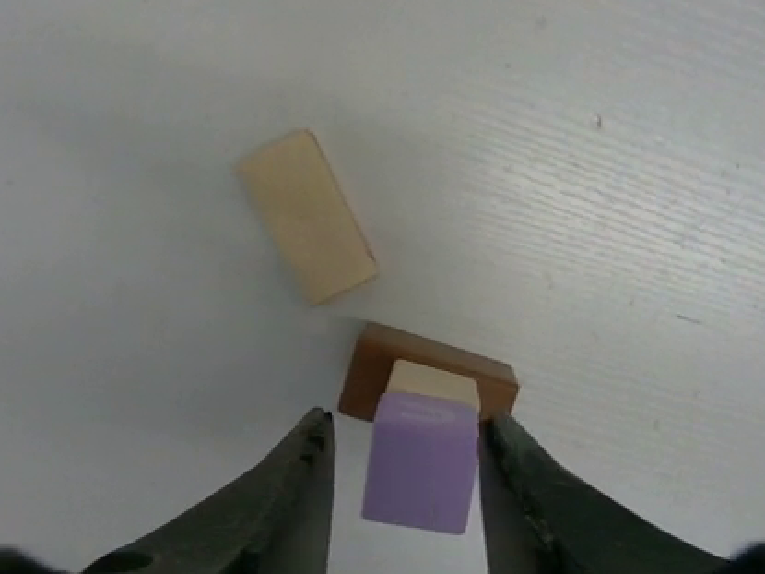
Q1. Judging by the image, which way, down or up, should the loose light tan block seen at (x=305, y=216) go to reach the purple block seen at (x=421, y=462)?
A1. down

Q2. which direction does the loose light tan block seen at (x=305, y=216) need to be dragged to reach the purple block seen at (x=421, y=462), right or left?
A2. right

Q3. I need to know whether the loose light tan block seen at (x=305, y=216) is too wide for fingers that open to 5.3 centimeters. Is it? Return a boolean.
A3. false

